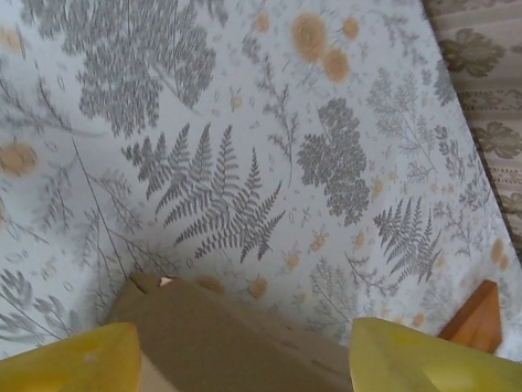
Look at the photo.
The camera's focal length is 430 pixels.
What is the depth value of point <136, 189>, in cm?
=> The depth is 29.4 cm.
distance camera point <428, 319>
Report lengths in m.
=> I'd say 0.583 m.
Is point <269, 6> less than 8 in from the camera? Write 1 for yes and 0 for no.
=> 0
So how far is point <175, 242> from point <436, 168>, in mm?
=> approx 356 mm
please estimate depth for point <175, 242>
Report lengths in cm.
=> Point <175, 242> sits about 32.0 cm away.
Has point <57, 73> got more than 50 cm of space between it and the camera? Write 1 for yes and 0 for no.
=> 0
